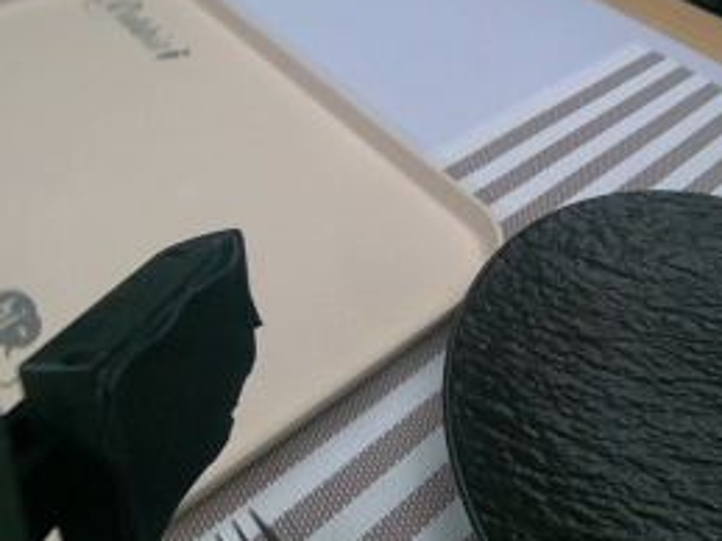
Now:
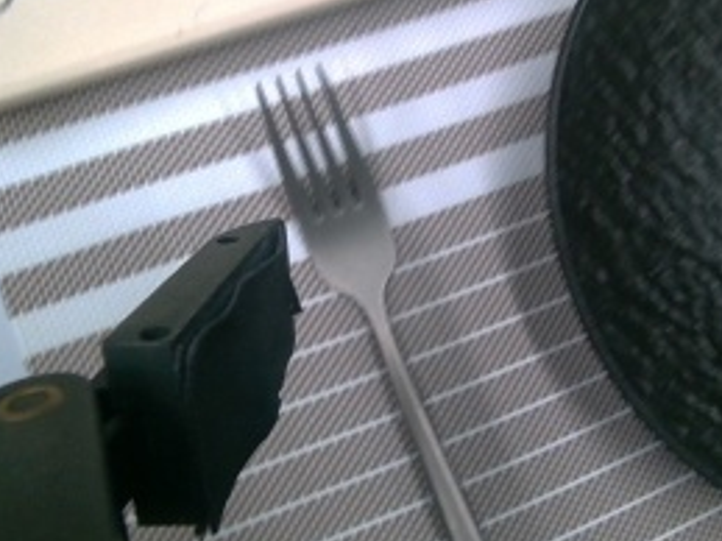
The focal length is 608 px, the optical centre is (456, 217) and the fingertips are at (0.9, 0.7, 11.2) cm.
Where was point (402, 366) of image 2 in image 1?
out of view
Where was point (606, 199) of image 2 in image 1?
[534, 525]
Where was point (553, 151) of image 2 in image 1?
[470, 501]
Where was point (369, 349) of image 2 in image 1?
out of view
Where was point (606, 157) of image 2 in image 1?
[517, 487]
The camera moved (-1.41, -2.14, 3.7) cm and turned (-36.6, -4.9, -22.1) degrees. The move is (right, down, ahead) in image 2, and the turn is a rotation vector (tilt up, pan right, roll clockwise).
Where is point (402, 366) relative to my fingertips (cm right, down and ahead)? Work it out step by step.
Match in image 1: out of view, so can't triangulate
Depth: about 17.2 cm
Right of the camera = (x - centre x) * depth / focal length = (402 - 456) * 17.2 / 608 = -1.5 cm
Down from the camera = (y - centre y) * depth / focal length = (366 - 217) * 17.2 / 608 = 4.2 cm
Offset = (right, down, depth) - fingertips = (-1.5, 4.2, 17.2) - (0.9, 0.7, 11.2) = (-2.4, 3.5, 6.0) cm
Would closing now pinch that exact spot? no
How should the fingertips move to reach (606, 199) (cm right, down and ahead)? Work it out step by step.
Match in image 1: (534, 525)
Lens distortion: small
Without the rotation = (534, 525) rotated by (36.6, 4.9, 22.1) degrees = (538, 138)
Parallax in x = 538 - 606 = -68 px
Pixels from centre = 538 - 456 = 82 px
Depth = (focal length * move right - pixels from centre * move ahead) / parallax = (608 * (-1.41) - 82 * 3.7) / (-68) = (-857.28 - 303.4) / (-68) = -1160.68 / (-68) = 17.1 cm
Right of the camera = (x - centre x) * depth / focal length = (606 - 456) * 17.1 / 608 = 4.2 cm
Down from the camera = (y - centre y) * depth / focal length = (199 - 217) * 17.1 / 608 = -0.5 cm
Offset = (right, down, depth) - fingertips = (4.2, -0.5, 17.1) - (0.9, 0.7, 11.2) = (3.3, -1.2, 5.9) cm
Would closing now pinch that exact spot? no
